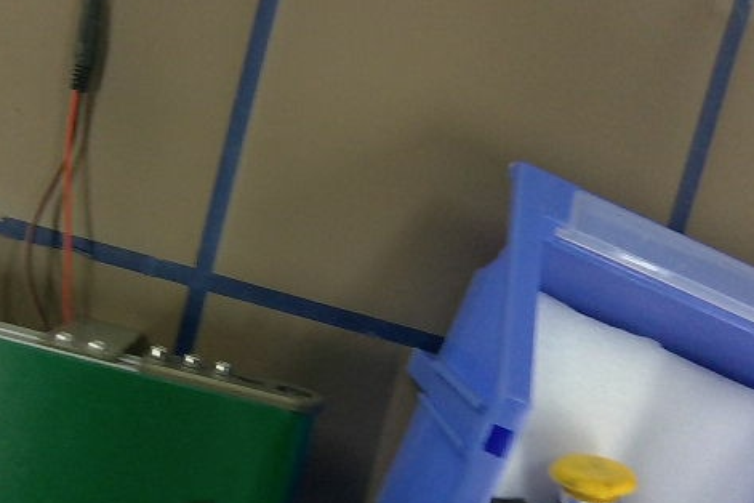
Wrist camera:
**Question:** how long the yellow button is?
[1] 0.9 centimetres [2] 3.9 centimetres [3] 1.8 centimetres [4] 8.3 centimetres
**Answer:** 2

